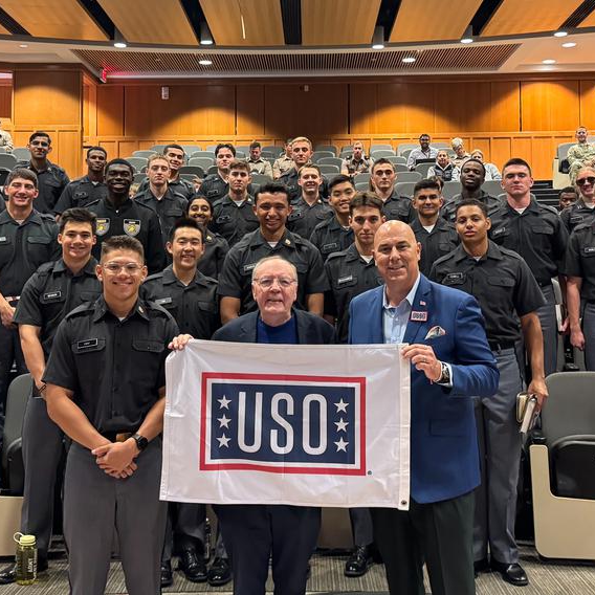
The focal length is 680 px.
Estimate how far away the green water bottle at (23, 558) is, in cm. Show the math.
Endpoints: (25, 534), (25, 584)
Physical size ≈ 23.9 cm
Apparent size = 584 - 534 = 50 px
Depth = focal length · physical size / apparent size = 680 · 23.9 / 50 = 325.0 cm
